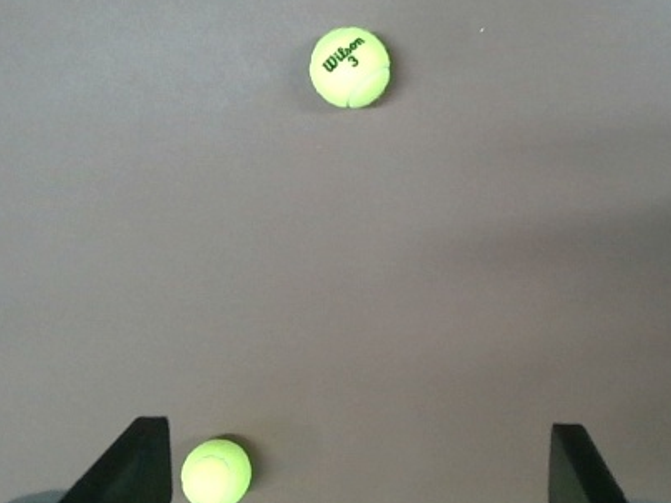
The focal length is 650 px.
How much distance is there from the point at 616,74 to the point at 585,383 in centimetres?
30.7

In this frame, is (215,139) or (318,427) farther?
(318,427)

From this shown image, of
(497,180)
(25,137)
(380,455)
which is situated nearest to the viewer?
(497,180)

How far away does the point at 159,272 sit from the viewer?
0.66 meters

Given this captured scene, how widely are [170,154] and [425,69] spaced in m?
0.26

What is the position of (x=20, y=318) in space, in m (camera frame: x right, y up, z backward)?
(-0.317, -0.067, -0.692)

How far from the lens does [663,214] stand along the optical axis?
0.59 meters

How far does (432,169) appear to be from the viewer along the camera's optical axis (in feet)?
1.98

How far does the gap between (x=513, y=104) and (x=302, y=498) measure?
464mm

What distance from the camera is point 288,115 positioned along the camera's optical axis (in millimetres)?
607

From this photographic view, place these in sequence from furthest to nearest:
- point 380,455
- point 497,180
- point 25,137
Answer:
point 380,455, point 25,137, point 497,180

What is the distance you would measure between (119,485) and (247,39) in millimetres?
524

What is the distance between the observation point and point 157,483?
0.15 metres

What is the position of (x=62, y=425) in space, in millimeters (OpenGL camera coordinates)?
(-285, -182, -718)

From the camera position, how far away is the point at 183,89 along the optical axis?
2.010ft

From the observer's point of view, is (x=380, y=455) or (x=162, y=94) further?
(x=380, y=455)

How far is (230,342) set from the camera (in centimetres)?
67.2

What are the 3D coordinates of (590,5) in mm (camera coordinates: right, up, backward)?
(229, 221, -549)

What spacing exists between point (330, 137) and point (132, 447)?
49.1 centimetres

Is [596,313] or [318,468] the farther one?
[318,468]

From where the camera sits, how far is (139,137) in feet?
2.07

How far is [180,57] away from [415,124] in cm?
22.6

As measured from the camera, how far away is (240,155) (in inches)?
24.50
